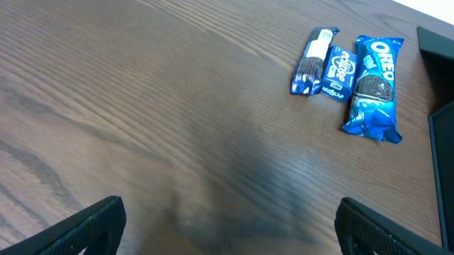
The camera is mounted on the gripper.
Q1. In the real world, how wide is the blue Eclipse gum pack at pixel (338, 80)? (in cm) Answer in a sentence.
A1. For the blue Eclipse gum pack at pixel (338, 80), the width is 3.6cm.

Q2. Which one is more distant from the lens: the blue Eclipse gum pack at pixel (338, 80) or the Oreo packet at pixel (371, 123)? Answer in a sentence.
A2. Depth comparison of the blue Eclipse gum pack at pixel (338, 80) and the Oreo packet at pixel (371, 123): the farther is the blue Eclipse gum pack.

